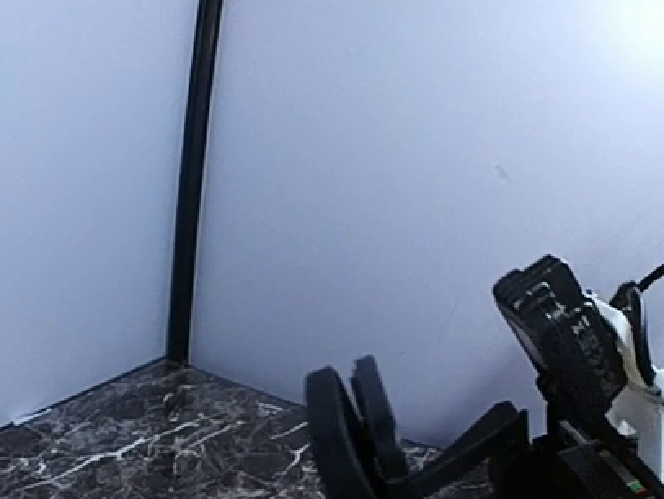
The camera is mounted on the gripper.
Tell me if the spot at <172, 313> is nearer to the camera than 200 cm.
yes
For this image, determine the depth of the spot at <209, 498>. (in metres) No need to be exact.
0.57 m
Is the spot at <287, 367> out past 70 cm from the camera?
yes
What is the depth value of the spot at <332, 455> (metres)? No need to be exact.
0.15 m
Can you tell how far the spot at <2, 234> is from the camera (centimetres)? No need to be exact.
61 cm
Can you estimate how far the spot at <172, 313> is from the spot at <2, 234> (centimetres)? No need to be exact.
41 cm
